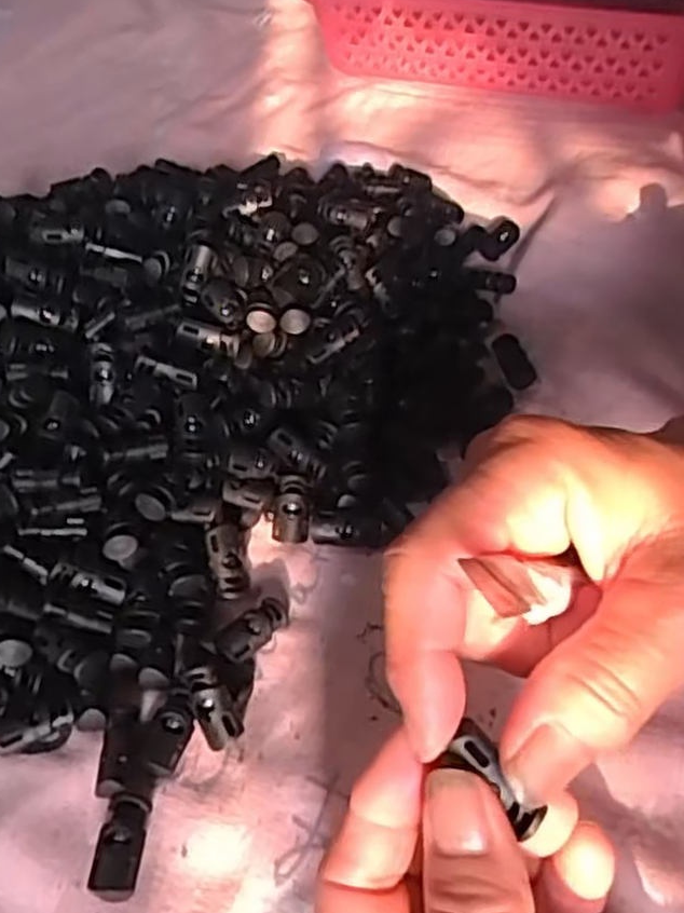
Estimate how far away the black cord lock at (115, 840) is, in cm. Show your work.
Opposite edges: (132, 795), (108, 900)
Actual size ≈ 3.2 cm
Size in the image = √((132 − 108)² + (900 − 795)²) = 108 px
Focal length ≈ 840 px
Distance from the camera = focal length × actual size / size in the image = 840 × 3.2 / 108 = 24.9 cm
